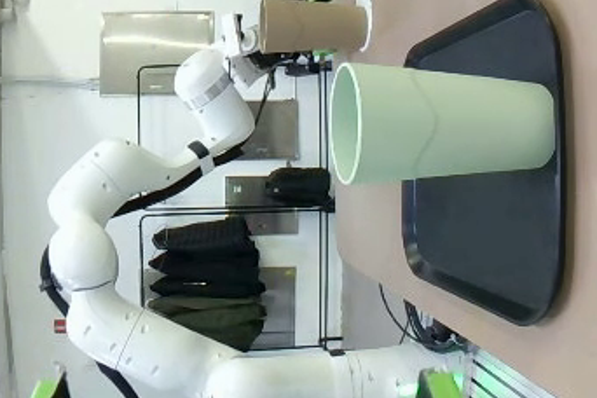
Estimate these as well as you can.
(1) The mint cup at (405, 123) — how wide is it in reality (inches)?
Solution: 2.8 inches
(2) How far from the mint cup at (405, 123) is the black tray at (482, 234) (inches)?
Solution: 8.2 inches
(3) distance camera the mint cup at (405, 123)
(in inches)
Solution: 15.7 inches
